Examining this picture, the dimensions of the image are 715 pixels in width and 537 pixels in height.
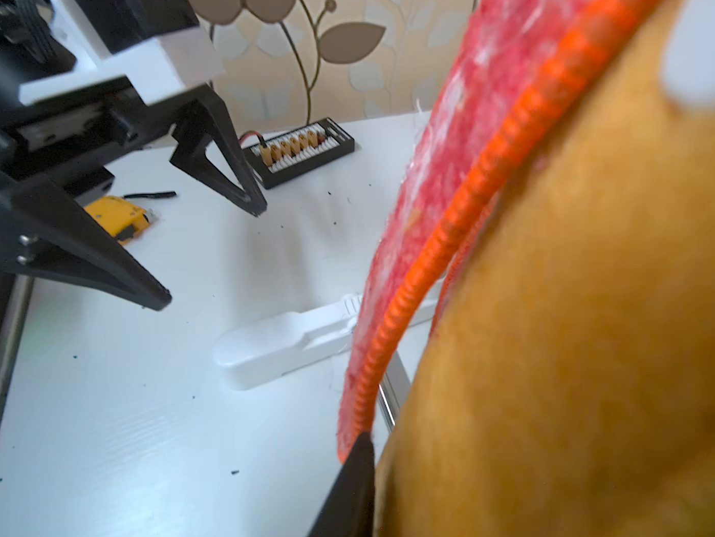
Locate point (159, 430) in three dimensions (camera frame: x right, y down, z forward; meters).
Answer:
(-0.153, 0.119, 0.304)

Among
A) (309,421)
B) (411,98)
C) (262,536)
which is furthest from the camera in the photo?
(411,98)

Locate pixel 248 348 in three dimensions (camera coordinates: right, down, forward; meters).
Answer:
(-0.085, 0.060, 0.296)

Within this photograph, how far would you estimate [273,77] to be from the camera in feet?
1.820

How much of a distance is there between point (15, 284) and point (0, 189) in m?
0.261

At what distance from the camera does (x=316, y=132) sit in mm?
502

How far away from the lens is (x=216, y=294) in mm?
376

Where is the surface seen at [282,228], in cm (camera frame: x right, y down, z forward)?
(-8.5, -4.6, 43.0)

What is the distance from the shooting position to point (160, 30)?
0.155 metres

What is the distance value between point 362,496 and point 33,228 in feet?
0.624

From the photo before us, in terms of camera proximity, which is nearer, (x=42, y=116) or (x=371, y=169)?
(x=42, y=116)

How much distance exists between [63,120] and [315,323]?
0.642 feet

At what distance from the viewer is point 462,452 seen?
0.203 feet

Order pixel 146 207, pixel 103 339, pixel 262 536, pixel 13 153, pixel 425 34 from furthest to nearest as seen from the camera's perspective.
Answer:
pixel 425 34 > pixel 146 207 > pixel 103 339 > pixel 262 536 > pixel 13 153

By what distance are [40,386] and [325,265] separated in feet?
0.823

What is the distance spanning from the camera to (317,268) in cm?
39.3

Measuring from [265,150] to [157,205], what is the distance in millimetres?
139

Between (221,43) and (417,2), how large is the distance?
0.299 m

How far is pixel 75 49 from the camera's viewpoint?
0.534 ft

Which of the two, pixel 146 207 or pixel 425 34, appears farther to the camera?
pixel 425 34

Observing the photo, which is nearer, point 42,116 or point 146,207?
point 42,116

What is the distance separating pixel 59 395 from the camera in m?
0.324

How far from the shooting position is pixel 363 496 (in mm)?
77
